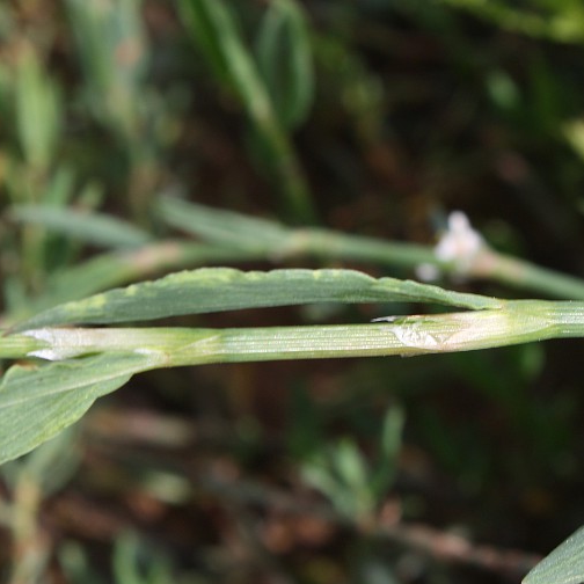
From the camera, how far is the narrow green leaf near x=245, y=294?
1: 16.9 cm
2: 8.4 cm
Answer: 2
